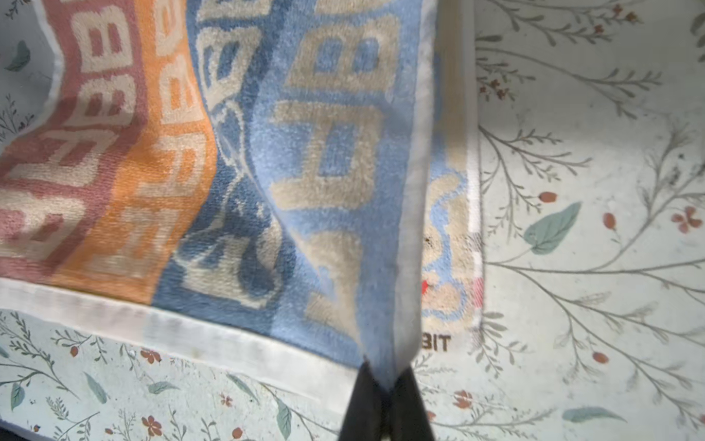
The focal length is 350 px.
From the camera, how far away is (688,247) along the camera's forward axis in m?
0.152

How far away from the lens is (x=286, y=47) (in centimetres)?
14.0

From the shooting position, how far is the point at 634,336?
172 mm

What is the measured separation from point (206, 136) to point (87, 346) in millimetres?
226

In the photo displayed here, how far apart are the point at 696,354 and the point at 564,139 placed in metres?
0.122

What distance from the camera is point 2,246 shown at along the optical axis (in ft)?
0.624

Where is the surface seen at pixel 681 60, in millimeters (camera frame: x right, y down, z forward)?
(146, -66, 133)

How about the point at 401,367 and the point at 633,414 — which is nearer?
the point at 401,367

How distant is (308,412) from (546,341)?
0.163 meters

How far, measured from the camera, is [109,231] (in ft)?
0.603

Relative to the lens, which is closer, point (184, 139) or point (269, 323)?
point (269, 323)

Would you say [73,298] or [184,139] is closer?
[73,298]

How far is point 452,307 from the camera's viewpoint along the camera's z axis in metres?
0.193

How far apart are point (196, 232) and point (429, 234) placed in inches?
4.37

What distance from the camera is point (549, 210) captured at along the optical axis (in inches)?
6.65

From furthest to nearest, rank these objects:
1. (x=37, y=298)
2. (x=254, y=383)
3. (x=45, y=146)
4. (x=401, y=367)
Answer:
1. (x=254, y=383)
2. (x=45, y=146)
3. (x=37, y=298)
4. (x=401, y=367)

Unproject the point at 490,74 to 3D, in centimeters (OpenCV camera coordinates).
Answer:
(6.9, -6.9, 16.1)

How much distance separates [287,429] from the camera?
0.876 ft

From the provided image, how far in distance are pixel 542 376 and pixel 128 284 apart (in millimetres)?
212

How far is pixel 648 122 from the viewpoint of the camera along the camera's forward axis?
144 mm

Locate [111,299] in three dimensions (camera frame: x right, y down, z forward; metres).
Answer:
(-0.099, 0.030, 0.160)

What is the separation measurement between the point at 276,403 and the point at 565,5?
286 millimetres

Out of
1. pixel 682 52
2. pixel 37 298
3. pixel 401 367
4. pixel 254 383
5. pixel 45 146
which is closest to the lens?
pixel 401 367
